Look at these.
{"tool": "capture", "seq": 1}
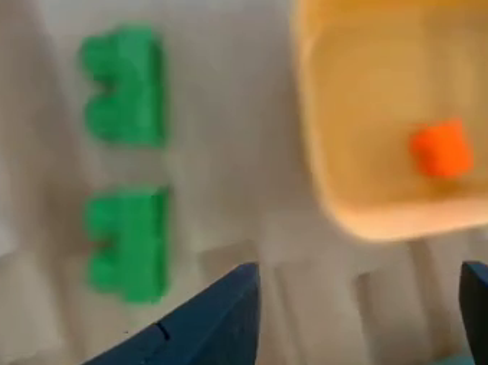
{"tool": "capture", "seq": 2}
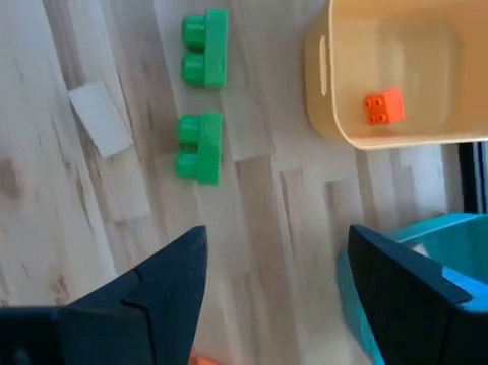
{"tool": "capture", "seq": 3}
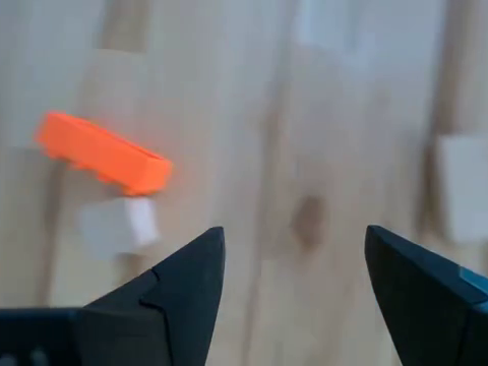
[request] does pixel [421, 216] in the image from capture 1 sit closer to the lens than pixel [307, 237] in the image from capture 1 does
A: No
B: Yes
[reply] B: Yes
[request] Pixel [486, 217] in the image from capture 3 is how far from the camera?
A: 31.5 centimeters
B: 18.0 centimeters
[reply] B: 18.0 centimeters
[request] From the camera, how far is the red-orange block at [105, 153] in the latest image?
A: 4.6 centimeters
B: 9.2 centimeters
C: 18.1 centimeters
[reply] C: 18.1 centimeters
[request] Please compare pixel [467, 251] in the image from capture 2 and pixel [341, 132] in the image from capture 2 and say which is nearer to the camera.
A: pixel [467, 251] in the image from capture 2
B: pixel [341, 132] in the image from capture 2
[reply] B: pixel [341, 132] in the image from capture 2
